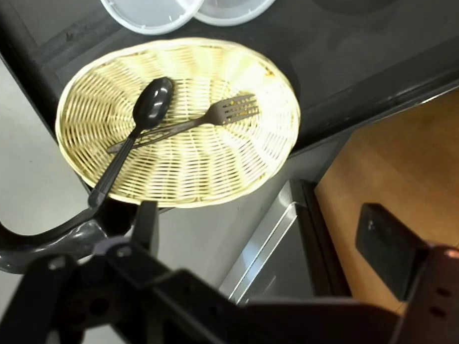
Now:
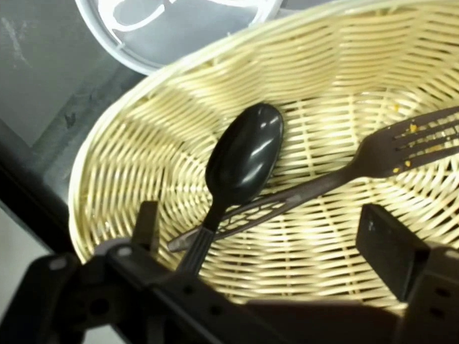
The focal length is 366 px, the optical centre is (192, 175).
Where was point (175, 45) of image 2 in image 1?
[141, 13]
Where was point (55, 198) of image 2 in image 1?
[46, 82]
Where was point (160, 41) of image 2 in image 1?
[134, 8]
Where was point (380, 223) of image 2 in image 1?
on the gripper
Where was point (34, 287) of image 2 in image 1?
on the gripper
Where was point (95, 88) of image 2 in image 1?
[90, 22]
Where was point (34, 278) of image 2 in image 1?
on the gripper
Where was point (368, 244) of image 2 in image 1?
on the gripper
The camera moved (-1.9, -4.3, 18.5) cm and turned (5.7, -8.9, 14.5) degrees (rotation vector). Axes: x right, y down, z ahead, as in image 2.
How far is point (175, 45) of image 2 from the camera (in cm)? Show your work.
Match in image 1: (141, 13)
Lens distortion: small
Corrected for the turn = (141, 13) rotated by (-5.7, 8.9, -14.5) degrees = (166, 67)
Shift in y = 67 - 45 = 22 px
Pixels from centre = 67 - 175 = -108 px
Depth = (focal length * move down - pixels from centre * move ahead) / shift = (366 * (-4.3) - (-108) * 18.5) / 22 = (-1573.8 - (-1998)) / 22 = 424.2 / 22 = 19.3 cm
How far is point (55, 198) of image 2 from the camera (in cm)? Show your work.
Match in image 1: (46, 82)
Lens distortion: small
Corrected for the turn = (46, 82) rotated by (-5.7, 8.9, -14.5) degrees = (97, 153)
Shift in y = 153 - 198 = -45 px
Pixels from centre = 153 - 175 = -22 px
Depth = (focal length * move down - pixels from centre * move ahead) / shift = (366 * (-4.3) - (-22) * 18.5) / (-45) = (-1573.8 - (-407)) / (-45) = -1166.8 / (-45) = 25.9 cm
